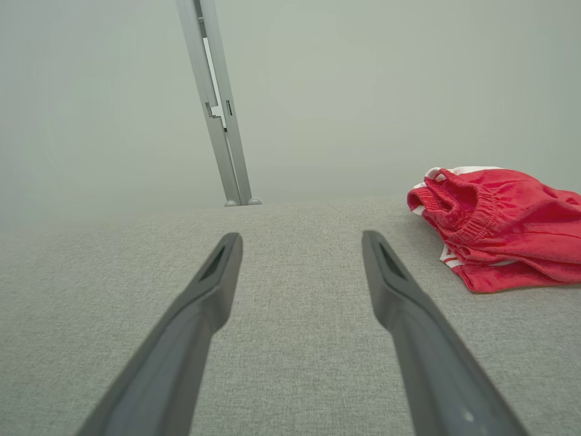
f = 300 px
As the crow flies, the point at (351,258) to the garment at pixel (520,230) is 157 mm.
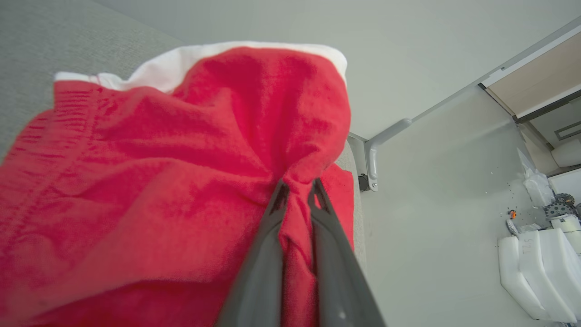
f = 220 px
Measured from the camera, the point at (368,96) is 655 mm away.
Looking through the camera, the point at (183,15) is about 479 mm away.
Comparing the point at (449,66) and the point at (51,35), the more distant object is the point at (449,66).
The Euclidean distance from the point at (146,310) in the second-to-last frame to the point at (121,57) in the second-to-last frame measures 658 mm.
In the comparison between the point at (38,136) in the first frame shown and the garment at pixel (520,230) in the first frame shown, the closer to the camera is the garment at pixel (520,230) in the first frame shown.
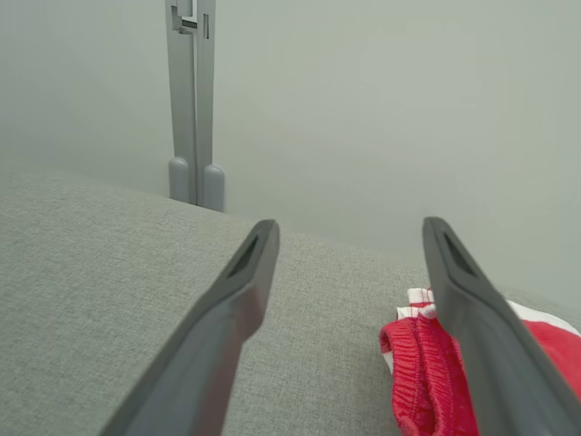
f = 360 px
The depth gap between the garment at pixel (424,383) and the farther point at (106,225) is 154 mm.
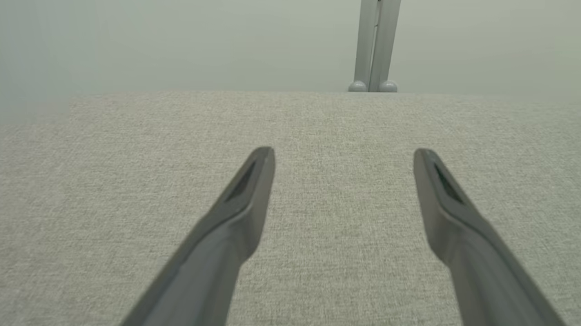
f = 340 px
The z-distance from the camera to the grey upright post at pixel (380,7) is 599 mm.
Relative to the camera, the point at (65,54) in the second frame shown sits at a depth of 161 mm.
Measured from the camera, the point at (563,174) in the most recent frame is 237 mm away.
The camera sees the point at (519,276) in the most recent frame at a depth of 59 mm.
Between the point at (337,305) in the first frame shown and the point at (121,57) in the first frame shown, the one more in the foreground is the point at (337,305) in the first frame shown.
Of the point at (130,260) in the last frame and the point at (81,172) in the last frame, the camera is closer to the point at (130,260) in the last frame.
